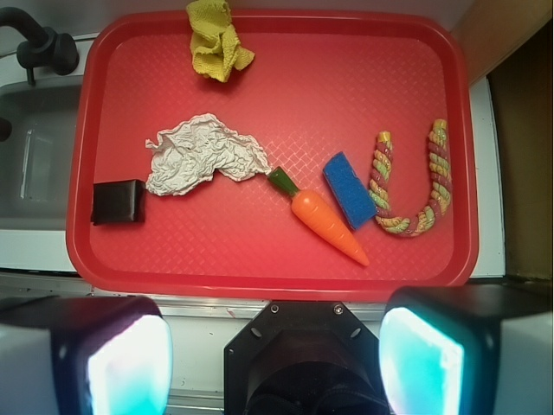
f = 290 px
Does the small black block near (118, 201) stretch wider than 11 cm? Nope
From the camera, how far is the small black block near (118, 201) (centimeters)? I'd estimate 28.9 cm.
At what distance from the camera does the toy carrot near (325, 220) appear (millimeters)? Close to 277 mm.
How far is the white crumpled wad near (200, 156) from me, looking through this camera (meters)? Estimated at 0.292 m.
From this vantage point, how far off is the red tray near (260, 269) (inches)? Approximately 11.4 in.
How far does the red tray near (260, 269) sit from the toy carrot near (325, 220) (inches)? It's about 3.2 in.
